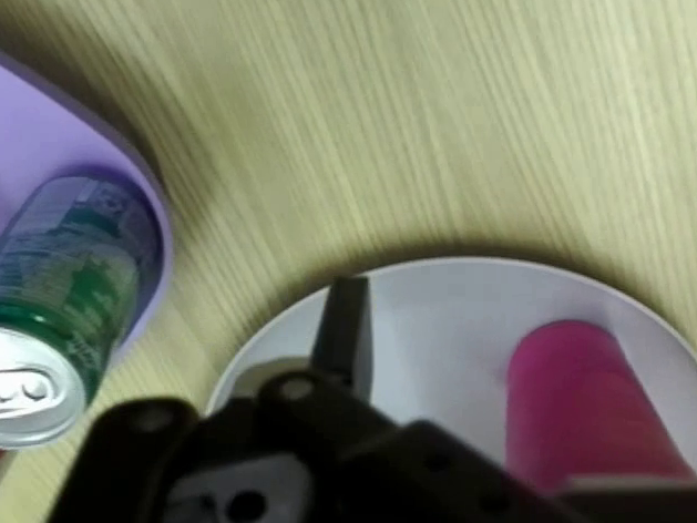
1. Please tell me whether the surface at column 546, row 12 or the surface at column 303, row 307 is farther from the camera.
The surface at column 303, row 307
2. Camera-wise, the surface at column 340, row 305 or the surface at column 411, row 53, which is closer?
The surface at column 340, row 305
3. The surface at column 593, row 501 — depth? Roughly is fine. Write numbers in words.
Ten centimetres
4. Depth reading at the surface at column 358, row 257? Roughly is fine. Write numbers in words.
Thirty-seven centimetres
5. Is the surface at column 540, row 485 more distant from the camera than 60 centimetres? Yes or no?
No
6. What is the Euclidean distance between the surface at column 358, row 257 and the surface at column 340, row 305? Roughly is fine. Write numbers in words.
Twenty-three centimetres
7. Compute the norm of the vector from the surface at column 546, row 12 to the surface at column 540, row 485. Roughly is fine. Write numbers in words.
Eighteen centimetres
